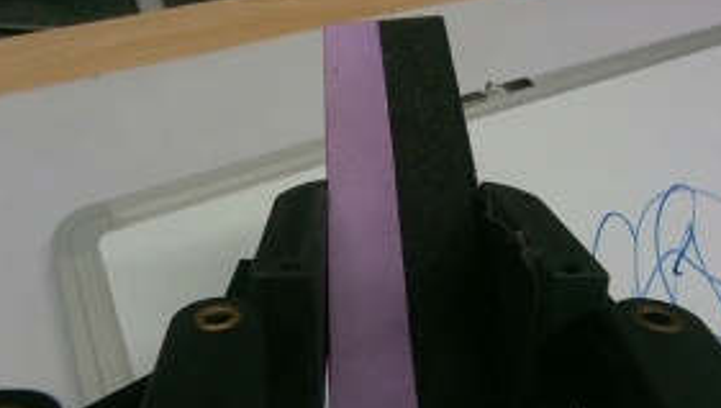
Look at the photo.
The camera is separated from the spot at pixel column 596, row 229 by 25.7 centimeters.
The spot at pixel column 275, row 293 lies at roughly 6.9 centimeters from the camera.
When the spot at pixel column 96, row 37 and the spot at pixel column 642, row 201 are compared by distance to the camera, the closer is the spot at pixel column 642, row 201.
